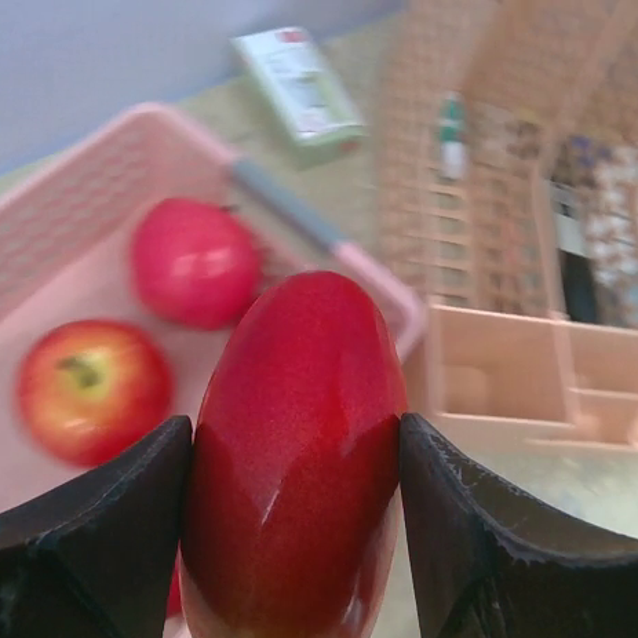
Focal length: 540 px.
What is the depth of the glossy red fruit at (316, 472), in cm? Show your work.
Physical size ≈ 5.0 cm
Edges: (194, 456), (397, 484)
Apparent size = √((397 − 194)² + (484 − 456)²) = 205 px
Distance = focal length × physical size ÷ apparent size = 540 × 5.0 ÷ 205 = 13.2 cm
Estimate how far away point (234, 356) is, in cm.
14.3
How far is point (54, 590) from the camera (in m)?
0.065
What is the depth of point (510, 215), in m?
0.438
